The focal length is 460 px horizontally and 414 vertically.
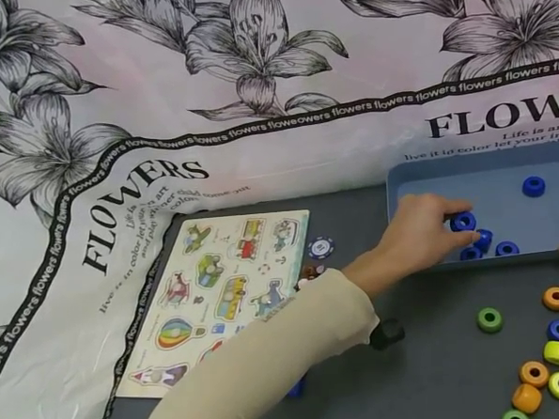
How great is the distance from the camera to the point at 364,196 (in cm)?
71.1

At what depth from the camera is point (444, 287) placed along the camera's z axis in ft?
1.83

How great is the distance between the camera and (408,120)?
1.855ft

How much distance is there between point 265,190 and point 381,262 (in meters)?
0.32

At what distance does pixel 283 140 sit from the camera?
0.62 m

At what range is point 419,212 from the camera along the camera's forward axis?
17.72 inches

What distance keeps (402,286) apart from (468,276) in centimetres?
8.8

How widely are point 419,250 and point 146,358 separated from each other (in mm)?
426

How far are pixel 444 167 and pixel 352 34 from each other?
281 millimetres

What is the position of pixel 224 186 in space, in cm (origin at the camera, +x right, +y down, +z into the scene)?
(-8.1, -4.0, 72.4)

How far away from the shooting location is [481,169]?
639mm

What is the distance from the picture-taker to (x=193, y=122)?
61.4 centimetres

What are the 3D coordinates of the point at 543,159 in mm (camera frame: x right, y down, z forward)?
(377, -79, 596)

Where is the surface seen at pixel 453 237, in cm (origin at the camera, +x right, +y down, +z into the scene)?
(17.9, 3.3, 44.9)

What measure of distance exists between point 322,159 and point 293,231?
137 mm

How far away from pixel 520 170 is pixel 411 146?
17.6 centimetres

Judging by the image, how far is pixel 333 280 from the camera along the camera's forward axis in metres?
0.42

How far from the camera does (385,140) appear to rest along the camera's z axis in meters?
0.60
